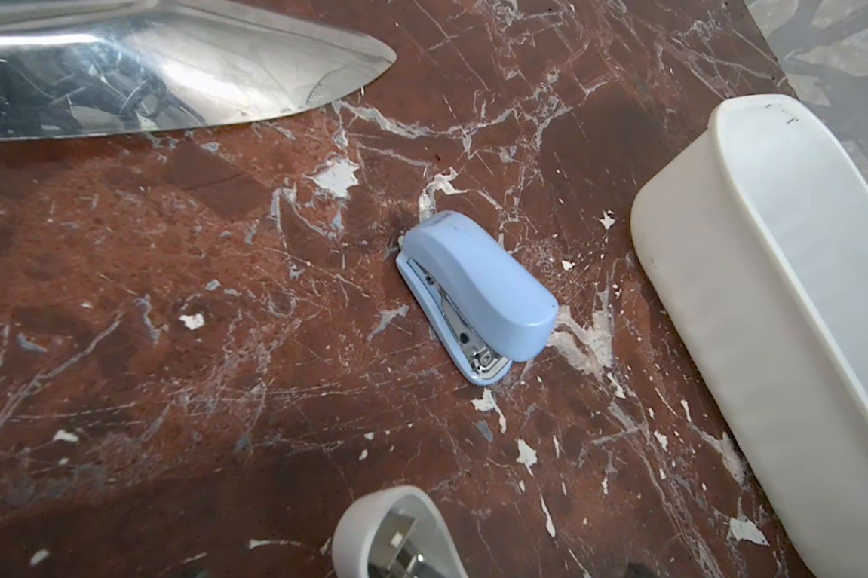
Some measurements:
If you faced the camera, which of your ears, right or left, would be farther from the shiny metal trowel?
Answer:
Left
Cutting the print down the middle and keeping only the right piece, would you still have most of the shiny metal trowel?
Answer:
No
